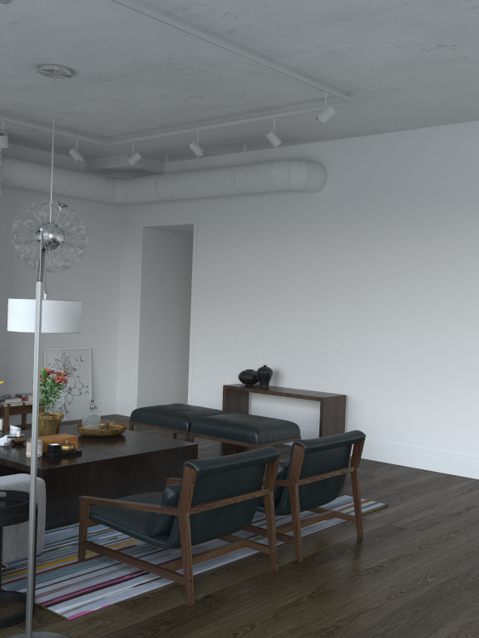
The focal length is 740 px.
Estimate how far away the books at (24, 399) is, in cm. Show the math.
Edges: (14, 397), (32, 398)
Physical span: about 19.9 cm
Apparent span = sqrt((32 - 14)^2 + (398 - 397)^2) = 18 px
Distance = focal length * physical span / apparent span = 740 * 19.9 / 18 = 818.1 cm
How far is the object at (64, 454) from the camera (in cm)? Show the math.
Edges: (42, 455), (81, 453)
Physical span: about 27.2 cm
Apparent span = sqrt((81 - 42)^2 + (455 - 453)^2) = 39 px
Distance = focal length * physical span / apparent span = 740 * 27.2 / 39 = 516.1 cm
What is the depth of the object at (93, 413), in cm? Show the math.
Edges: (92, 398), (92, 429)
Physical span: about 24.7 cm
Apparent span = 429 - 398 = 31 px
Distance = focal length * physical span / apparent span = 740 * 24.7 / 31 = 589.6 cm
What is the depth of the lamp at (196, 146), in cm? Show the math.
Edges: (196, 131), (203, 156)
Physical span: about 24.2 cm
Apparent span = sqrt((203 - 196)^2 + (156 - 131)^2) = 26 px
Distance = focal length * physical span / apparent span = 740 * 24.2 / 26 = 688.8 cm
